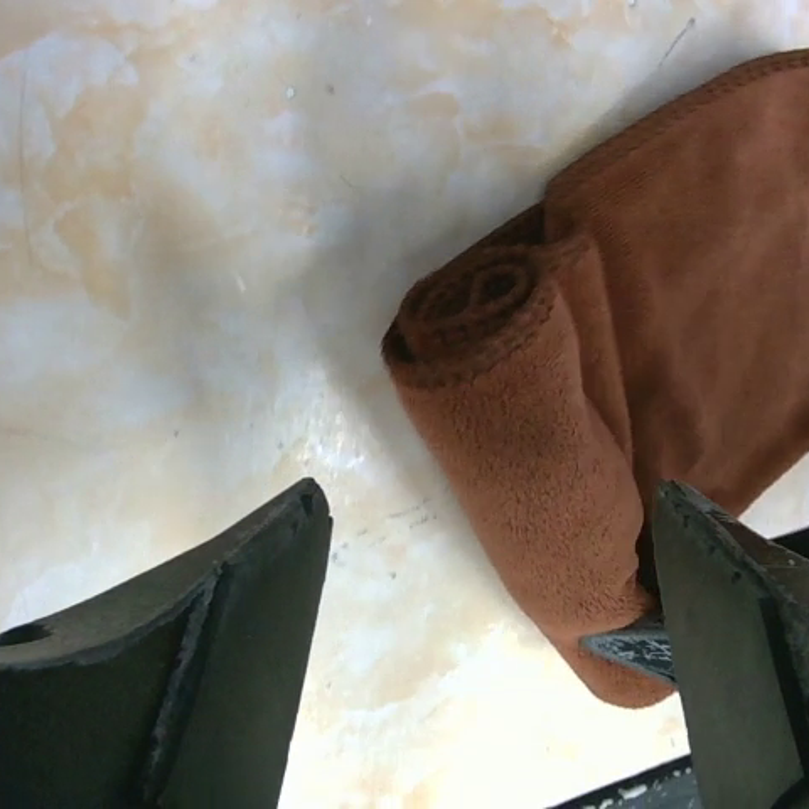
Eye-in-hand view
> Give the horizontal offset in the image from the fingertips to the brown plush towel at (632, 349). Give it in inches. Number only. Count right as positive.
1.8
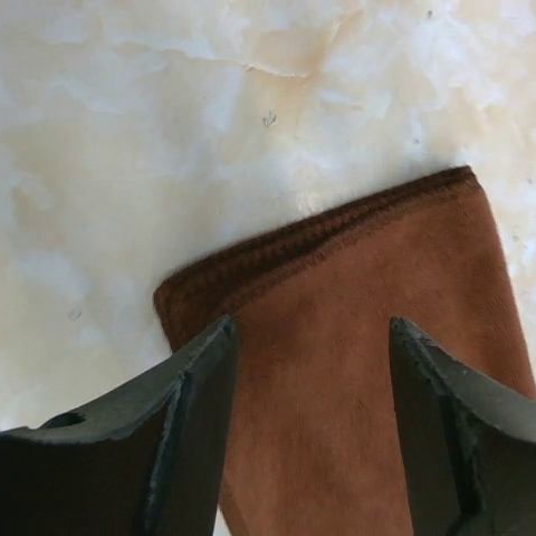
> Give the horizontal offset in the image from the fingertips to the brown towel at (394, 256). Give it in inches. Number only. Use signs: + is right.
1.3
